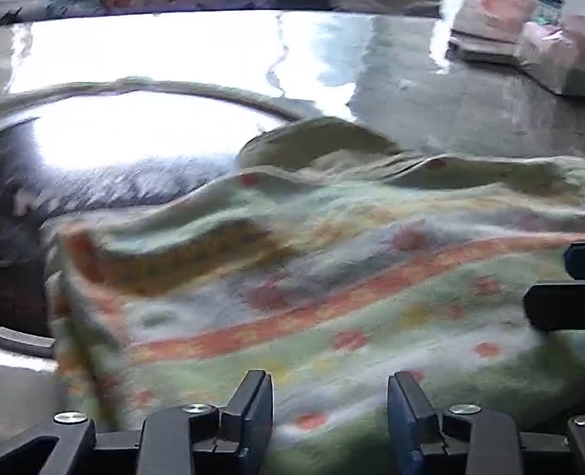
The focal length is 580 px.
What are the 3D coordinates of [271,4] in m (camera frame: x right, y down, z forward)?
(-0.081, -0.815, 1.895)

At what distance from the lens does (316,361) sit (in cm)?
18.9

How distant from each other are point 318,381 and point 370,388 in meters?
0.017

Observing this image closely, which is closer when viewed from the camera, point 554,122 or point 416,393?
point 416,393

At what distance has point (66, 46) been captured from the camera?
0.469m

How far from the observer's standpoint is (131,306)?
20.2 centimetres

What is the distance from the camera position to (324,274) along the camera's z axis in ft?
0.733

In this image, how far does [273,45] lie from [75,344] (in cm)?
39.9

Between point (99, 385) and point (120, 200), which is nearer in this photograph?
point (99, 385)

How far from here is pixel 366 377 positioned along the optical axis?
0.591 feet

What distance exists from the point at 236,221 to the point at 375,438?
113mm

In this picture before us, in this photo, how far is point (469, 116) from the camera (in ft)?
1.428

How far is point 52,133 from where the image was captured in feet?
1.103

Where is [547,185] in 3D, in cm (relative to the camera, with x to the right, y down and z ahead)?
(14.9, -3.1, 31.4)

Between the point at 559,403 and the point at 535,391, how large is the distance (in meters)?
0.014

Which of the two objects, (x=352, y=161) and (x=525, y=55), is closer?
(x=352, y=161)

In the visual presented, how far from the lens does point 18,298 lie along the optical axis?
22.1 cm

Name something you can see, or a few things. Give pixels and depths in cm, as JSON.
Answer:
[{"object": "folded cloth", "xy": [326, 275], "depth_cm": 22.3}, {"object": "counter", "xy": [489, 89], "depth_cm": 50.0}, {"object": "table", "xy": [403, 74], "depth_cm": 49.3}]
